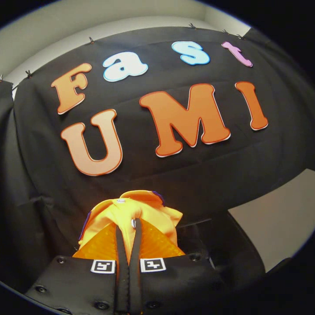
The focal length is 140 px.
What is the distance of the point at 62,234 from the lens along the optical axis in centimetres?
58.3

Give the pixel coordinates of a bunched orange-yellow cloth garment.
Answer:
[133,210]

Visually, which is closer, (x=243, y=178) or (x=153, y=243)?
(x=153, y=243)

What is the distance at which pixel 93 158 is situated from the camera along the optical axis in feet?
2.111

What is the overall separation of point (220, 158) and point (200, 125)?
0.205 metres

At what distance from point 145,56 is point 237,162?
31.67 inches

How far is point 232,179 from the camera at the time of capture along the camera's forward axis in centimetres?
65.9

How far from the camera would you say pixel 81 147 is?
63.5 cm

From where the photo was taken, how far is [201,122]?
2.052 feet

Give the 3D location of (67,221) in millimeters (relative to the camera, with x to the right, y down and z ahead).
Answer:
(-512, 451, 627)

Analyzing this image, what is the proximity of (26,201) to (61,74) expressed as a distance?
0.931 meters

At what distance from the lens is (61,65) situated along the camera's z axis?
0.568m

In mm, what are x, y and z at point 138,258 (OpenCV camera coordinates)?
(-8, 79, 73)

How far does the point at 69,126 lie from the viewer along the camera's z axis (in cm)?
62.5

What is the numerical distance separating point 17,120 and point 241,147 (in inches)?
54.31

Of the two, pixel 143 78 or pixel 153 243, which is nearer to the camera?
pixel 153 243

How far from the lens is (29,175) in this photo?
557 mm

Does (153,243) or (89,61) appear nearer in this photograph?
(153,243)

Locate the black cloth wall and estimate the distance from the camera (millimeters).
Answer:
(20,175), 509 millimeters
